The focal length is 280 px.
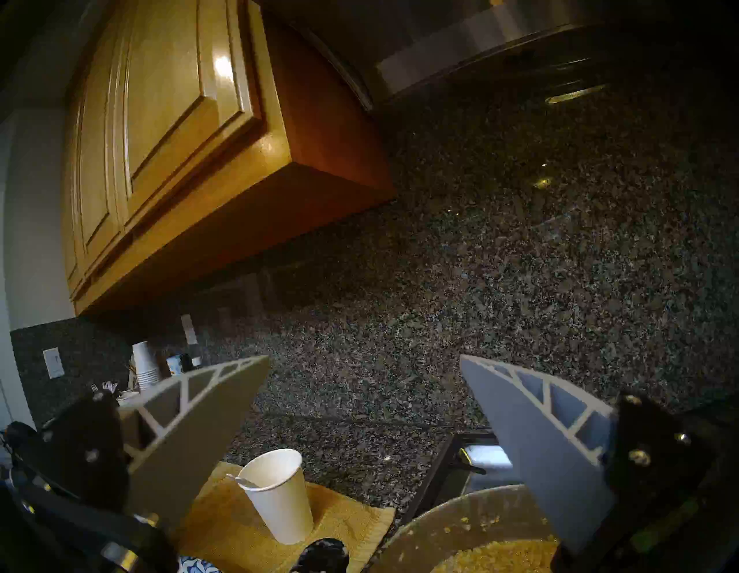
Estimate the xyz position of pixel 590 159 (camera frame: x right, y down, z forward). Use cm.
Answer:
(33.4, -18.5, 36.0)

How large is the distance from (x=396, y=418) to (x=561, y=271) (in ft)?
1.400

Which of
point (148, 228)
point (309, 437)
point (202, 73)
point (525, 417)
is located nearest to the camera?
point (525, 417)

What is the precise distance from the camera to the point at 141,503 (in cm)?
4.8

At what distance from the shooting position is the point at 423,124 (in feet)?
1.554

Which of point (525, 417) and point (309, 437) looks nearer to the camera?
point (525, 417)

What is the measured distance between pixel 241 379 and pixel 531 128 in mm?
505

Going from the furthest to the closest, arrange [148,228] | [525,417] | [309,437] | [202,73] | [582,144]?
[309,437] > [148,228] > [582,144] > [202,73] > [525,417]

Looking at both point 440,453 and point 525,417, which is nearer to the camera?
point 525,417

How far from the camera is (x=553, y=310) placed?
1.370ft

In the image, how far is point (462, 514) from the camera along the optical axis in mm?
192

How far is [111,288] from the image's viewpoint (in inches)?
25.41

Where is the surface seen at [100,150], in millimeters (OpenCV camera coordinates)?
(-627, -318, 533)

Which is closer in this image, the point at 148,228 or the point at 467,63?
the point at 467,63

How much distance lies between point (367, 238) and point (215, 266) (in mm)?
450

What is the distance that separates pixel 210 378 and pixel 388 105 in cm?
51.4

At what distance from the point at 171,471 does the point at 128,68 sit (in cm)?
75.9

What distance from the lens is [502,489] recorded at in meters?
0.193

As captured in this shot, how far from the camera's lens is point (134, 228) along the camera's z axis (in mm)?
463

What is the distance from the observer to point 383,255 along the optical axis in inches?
21.64

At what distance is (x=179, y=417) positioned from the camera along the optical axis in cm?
6.5

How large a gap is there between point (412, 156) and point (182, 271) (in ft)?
2.010

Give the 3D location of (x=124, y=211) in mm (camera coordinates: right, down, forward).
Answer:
(-456, -138, 468)
